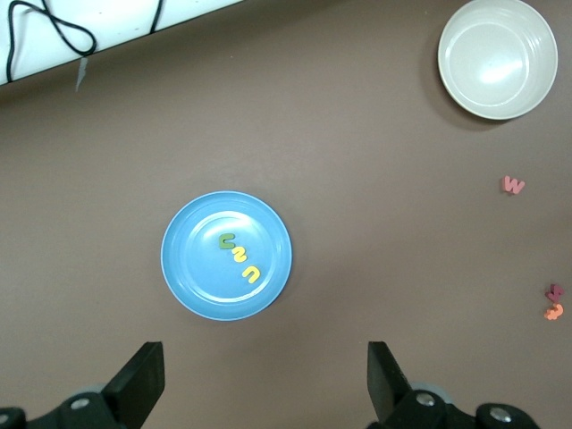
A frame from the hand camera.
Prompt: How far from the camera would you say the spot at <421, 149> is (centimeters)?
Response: around 56.6cm

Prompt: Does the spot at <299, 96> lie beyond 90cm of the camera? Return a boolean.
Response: false

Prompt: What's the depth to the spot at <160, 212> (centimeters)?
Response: around 54.8cm

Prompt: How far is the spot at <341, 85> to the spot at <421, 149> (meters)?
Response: around 0.167m

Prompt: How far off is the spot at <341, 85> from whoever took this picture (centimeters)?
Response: around 55.9cm

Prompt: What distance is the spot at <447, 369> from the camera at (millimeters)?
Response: around 572mm

